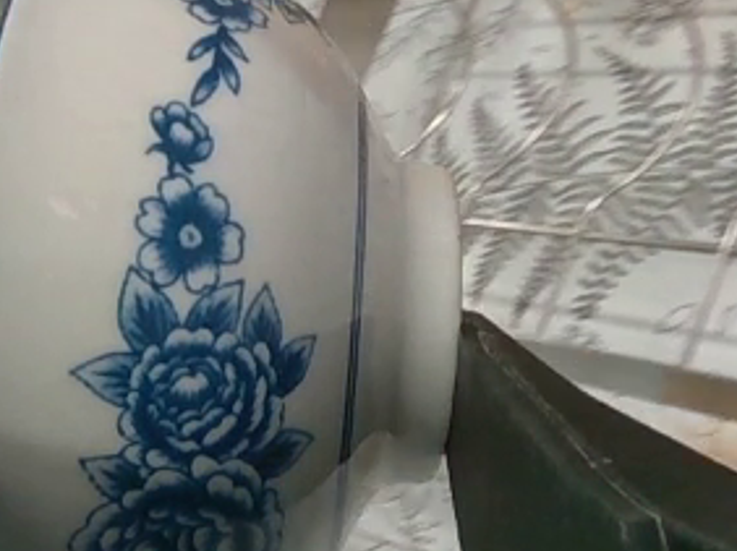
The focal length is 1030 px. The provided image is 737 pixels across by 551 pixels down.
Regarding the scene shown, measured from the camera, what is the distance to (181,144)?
108 millimetres

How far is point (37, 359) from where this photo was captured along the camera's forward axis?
0.100 m

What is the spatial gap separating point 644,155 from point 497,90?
0.226ft

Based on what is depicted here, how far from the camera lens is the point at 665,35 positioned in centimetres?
33.7

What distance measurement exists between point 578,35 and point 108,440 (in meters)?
0.291

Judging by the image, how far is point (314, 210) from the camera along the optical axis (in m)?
0.116

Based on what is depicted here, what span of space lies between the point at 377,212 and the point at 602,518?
0.168 feet

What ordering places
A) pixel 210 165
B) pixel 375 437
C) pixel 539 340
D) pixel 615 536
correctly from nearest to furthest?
pixel 615 536
pixel 210 165
pixel 375 437
pixel 539 340

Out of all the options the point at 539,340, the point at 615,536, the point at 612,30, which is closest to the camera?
the point at 615,536

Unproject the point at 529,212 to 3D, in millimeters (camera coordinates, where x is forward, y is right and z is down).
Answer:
(339, 51, -21)

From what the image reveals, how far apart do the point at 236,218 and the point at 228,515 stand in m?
0.032

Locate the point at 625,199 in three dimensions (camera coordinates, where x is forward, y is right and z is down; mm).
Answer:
(319, 76, -23)

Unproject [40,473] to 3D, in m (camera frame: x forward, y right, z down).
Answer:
(0.103, -0.033, 0.020)

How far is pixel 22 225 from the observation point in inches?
3.94

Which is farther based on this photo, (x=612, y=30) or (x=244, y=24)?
(x=612, y=30)

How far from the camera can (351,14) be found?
13.26 inches

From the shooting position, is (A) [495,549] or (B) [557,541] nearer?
(B) [557,541]

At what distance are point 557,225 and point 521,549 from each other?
0.743 feet

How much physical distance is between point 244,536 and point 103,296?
3.2 centimetres

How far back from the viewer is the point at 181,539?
0.110 meters

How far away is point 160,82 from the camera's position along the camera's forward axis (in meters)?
0.110

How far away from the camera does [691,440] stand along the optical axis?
27.6 centimetres
